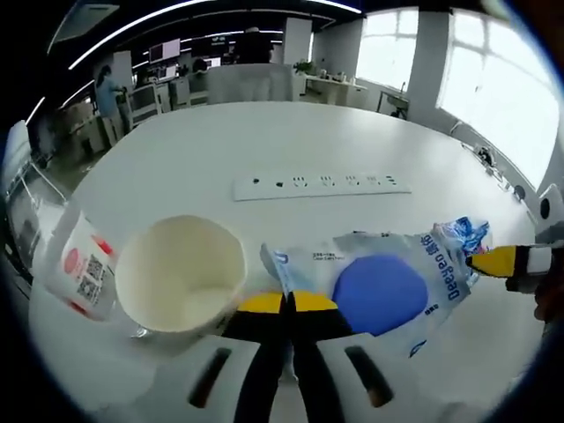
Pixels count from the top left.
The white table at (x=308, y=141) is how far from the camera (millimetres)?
372 millimetres
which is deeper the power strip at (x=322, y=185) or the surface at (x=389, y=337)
the power strip at (x=322, y=185)
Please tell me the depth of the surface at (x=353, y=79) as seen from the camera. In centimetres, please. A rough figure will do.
255 centimetres
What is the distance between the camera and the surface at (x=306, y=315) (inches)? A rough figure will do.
3 inches
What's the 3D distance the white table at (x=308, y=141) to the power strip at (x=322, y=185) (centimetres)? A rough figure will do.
16 centimetres
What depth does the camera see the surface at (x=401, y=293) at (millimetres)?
136 millimetres
